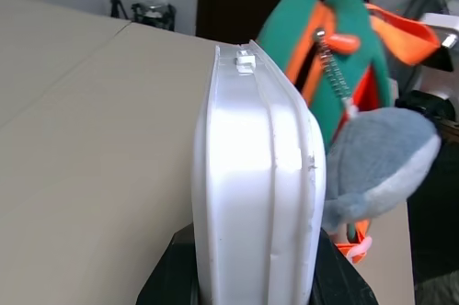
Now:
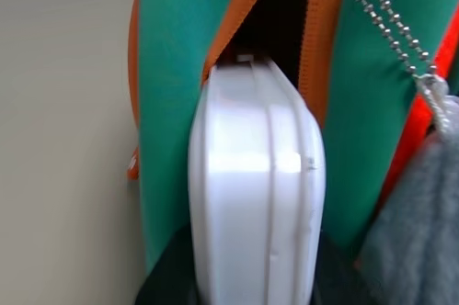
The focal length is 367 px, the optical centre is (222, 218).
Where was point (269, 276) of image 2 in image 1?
moved
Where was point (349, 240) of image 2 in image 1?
hidden
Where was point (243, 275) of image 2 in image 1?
moved
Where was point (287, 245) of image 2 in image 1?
moved
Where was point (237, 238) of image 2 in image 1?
moved
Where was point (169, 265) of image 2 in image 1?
on the gripper
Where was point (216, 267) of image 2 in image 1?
moved
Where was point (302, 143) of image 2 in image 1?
moved
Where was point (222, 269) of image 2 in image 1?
moved
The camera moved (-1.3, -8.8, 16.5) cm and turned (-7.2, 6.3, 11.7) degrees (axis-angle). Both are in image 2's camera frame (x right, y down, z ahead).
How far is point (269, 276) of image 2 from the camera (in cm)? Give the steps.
Same point in image 1: it moved, so can't triangulate
Depth by eye: about 8.4 cm
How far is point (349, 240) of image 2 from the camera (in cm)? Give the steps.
Same point in image 1: hidden, so can't triangulate
Depth by eye: about 13.4 cm
